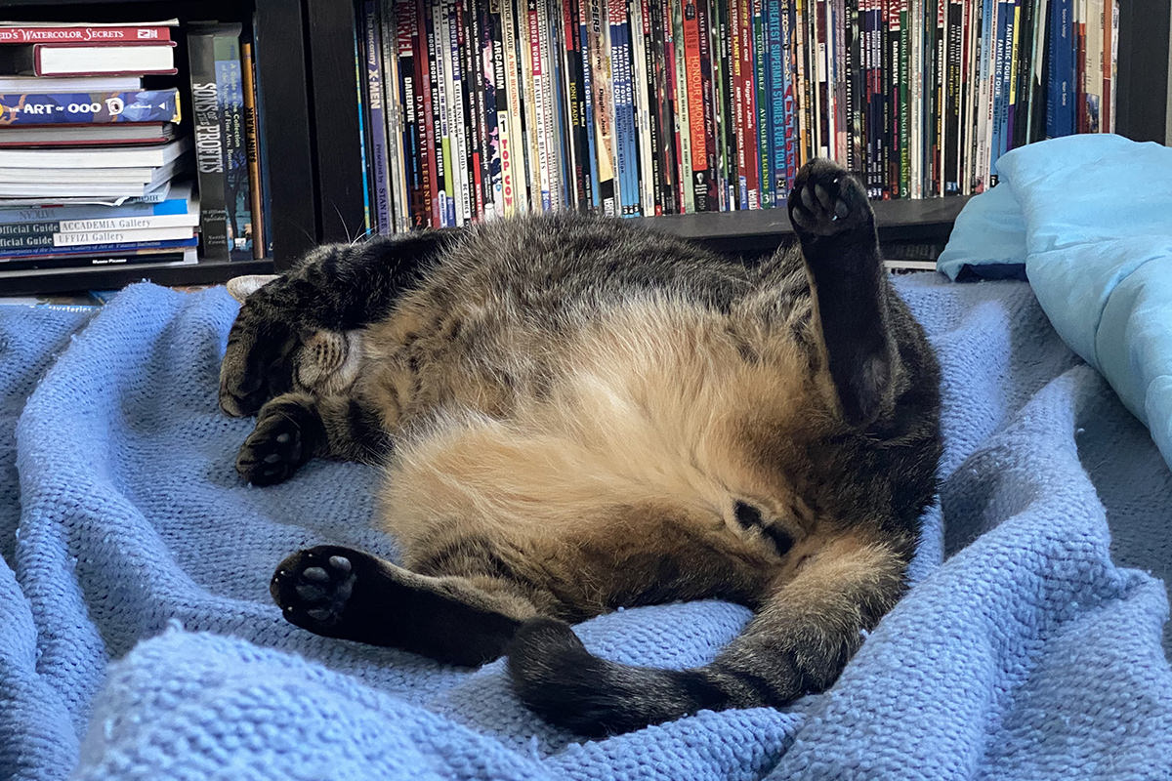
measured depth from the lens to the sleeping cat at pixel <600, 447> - 3.7ft
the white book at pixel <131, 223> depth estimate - 5.7ft
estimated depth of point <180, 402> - 4.5ft
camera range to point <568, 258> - 4.4ft
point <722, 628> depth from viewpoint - 3.4ft
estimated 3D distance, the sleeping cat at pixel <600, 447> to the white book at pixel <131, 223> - 2.6ft
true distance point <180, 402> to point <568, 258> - 1.1ft
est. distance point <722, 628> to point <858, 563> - 0.3ft
